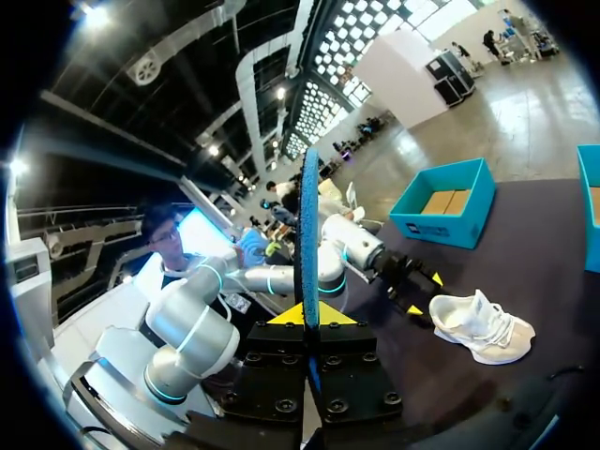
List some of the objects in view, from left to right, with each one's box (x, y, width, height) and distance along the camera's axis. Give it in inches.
1. bright monitor screen: [133, 208, 100, 91]; 64.5 in
2. teal box: [390, 158, 106, 91]; 17.7 in
3. brown cardboard box: [421, 190, 34, 25]; 29.7 in
4. brown cardboard box: [444, 189, 27, 26]; 25.5 in

